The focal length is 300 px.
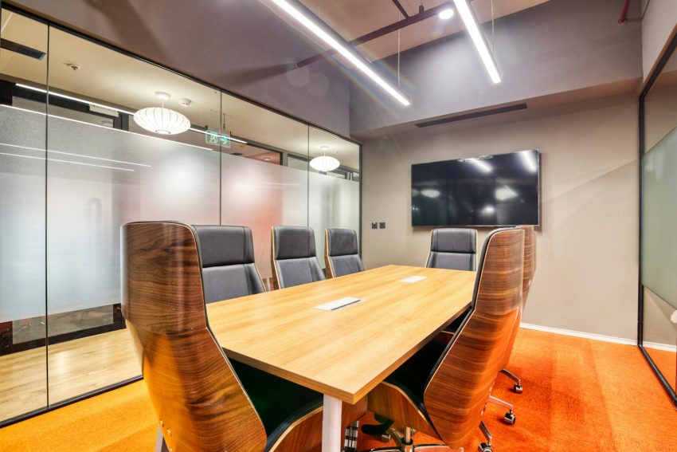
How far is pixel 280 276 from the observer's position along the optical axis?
8.25ft

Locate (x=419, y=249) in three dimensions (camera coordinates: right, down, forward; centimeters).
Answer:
(129, 38, 485)

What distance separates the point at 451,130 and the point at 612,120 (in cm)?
182

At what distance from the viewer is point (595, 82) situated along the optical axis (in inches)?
126

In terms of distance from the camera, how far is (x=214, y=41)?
306cm

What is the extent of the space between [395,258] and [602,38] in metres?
3.64

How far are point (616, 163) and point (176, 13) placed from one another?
15.8 feet

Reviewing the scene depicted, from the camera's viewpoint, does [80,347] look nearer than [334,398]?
No

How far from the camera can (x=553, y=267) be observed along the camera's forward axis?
378 cm

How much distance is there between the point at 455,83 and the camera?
4.07 metres

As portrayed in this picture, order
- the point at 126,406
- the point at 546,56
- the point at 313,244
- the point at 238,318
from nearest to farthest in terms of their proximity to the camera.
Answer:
the point at 238,318, the point at 126,406, the point at 313,244, the point at 546,56

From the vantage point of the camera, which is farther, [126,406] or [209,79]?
[209,79]

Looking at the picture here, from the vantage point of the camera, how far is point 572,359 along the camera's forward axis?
2.92 m

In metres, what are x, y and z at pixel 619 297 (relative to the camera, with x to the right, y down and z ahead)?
(3.17, 0.81, 3.42)

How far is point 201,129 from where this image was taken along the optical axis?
9.78ft

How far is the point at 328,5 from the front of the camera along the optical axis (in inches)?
138

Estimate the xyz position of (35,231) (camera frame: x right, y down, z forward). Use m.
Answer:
(-2.04, 0.04, 2.04)

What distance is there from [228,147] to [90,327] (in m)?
1.97

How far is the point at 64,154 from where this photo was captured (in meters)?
2.17

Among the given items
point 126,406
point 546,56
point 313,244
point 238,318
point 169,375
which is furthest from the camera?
point 546,56

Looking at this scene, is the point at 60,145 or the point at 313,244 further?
the point at 313,244

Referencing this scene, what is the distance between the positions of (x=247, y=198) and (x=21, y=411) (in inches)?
92.8

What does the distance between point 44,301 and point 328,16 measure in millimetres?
3932
